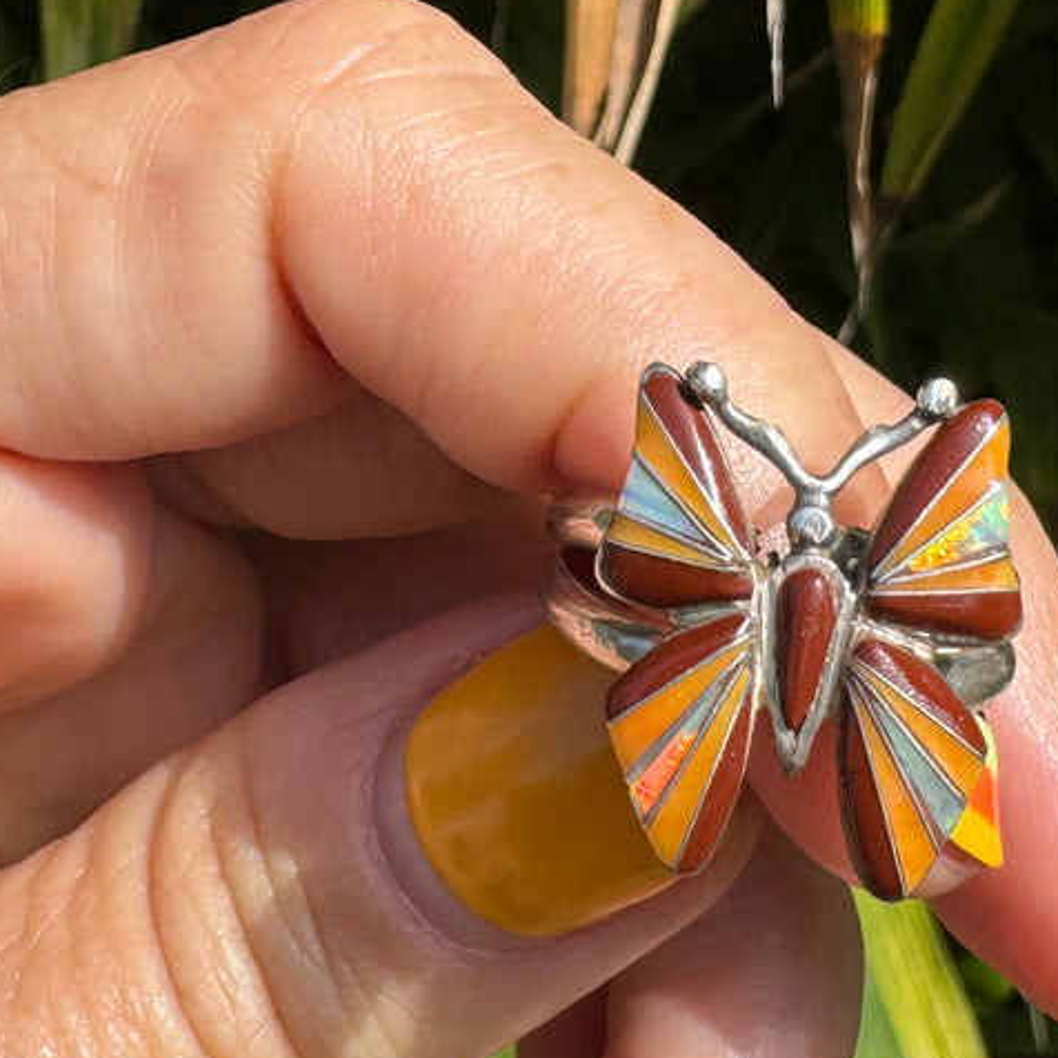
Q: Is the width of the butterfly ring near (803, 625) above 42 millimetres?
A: No
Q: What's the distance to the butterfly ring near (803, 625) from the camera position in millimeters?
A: I'd say 172 millimetres.
